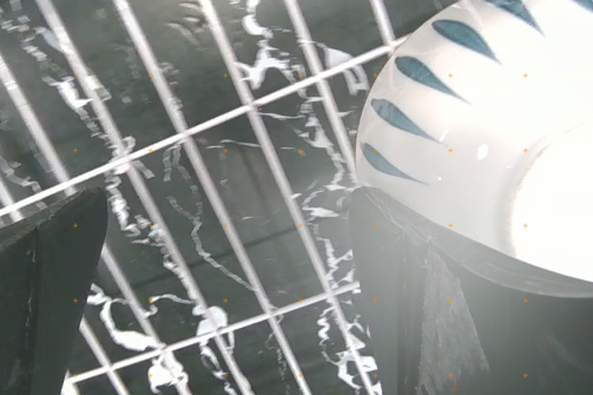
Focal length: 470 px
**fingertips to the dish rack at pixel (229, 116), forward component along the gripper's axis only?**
~0.064 m

